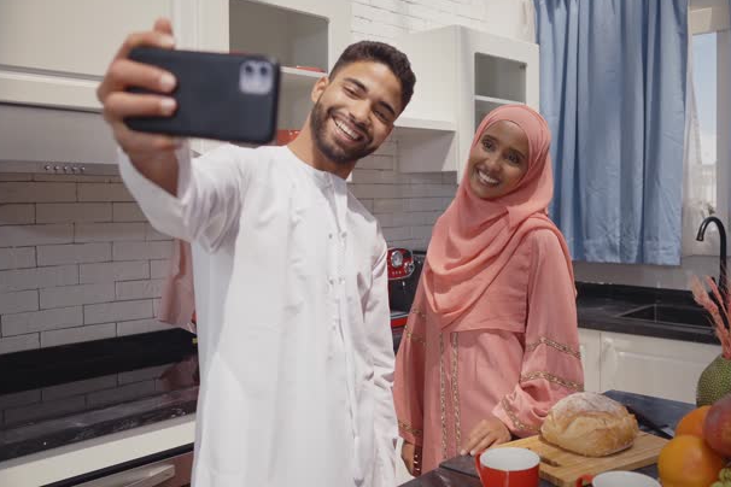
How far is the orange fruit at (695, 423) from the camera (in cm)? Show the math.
Edge pixels: (675, 435), (710, 406)
Real size ~ 6.4 cm
Apparent size = sqrt((710 - 675)**2 + (435 - 406)**2) = 45 px
Focal length ~ 690 px
Depth = focal length * real size / apparent size = 690 * 6.4 / 45 = 98.1 cm
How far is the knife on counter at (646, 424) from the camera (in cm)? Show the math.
Edge pixels: (626, 409), (672, 434)
Real size ~ 10.0 cm
Apparent size = sqrt((672 - 626)**2 + (434 - 409)**2) = 52 px
Depth = focal length * real size / apparent size = 690 * 10.0 / 52 = 132.7 cm
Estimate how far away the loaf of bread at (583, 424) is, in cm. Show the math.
Edge pixels: (539, 429), (639, 429)
Real size ~ 16.5 cm
Apparent size = 639 - 539 = 100 px
Depth = focal length * real size / apparent size = 690 * 16.5 / 100 = 113.8 cm
